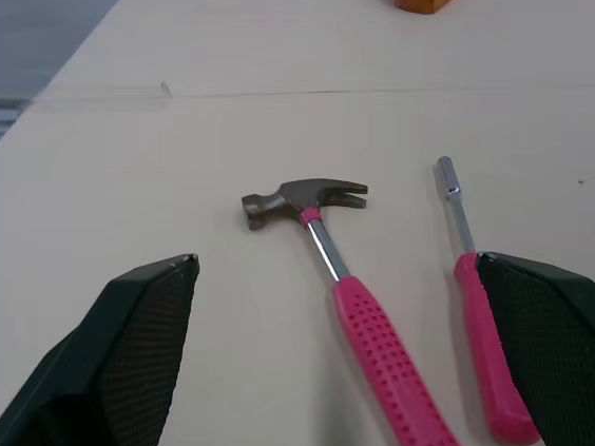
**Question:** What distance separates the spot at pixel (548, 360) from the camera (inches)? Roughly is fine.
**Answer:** 3 in

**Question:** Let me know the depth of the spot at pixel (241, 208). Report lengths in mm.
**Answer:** 263 mm

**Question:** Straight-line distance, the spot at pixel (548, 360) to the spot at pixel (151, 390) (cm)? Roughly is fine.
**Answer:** 7 cm

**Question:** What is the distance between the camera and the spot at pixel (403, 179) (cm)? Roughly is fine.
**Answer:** 27 cm

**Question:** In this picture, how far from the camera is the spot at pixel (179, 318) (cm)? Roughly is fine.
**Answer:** 9 cm

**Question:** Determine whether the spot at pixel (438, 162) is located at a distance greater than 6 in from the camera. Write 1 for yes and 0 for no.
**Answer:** 1

